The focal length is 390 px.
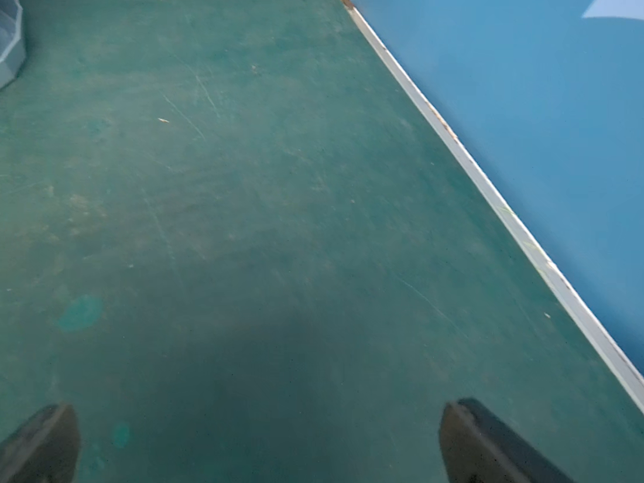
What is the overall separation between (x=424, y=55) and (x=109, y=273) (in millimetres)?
342

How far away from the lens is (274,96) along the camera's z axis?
0.289 m

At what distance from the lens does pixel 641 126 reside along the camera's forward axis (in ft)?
0.876

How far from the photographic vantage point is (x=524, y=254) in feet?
0.876

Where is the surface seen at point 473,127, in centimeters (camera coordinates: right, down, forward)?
(12.7, -9.3, 36.7)

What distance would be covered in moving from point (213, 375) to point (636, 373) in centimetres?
27.2

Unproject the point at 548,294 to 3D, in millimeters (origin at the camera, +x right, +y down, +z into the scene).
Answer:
(125, 27, 256)

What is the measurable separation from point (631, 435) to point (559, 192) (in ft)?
0.502

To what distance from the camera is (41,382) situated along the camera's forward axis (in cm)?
15.7

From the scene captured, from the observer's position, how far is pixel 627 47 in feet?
0.859

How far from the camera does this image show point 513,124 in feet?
1.100

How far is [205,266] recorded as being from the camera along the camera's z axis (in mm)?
206

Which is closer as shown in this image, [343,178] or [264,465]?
[264,465]

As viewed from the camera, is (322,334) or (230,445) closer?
(230,445)

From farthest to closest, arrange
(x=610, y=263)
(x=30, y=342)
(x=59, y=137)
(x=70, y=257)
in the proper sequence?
1. (x=610, y=263)
2. (x=59, y=137)
3. (x=70, y=257)
4. (x=30, y=342)

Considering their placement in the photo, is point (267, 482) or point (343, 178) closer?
point (267, 482)

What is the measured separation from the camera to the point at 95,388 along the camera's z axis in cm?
16.3

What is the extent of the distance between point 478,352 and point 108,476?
0.601 ft

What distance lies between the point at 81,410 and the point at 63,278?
62 millimetres

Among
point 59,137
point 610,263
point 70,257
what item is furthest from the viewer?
point 610,263

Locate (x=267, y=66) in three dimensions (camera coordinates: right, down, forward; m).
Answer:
(-0.045, -0.131, 0.305)

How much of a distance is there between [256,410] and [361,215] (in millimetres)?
125

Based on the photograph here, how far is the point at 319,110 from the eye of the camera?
0.293m
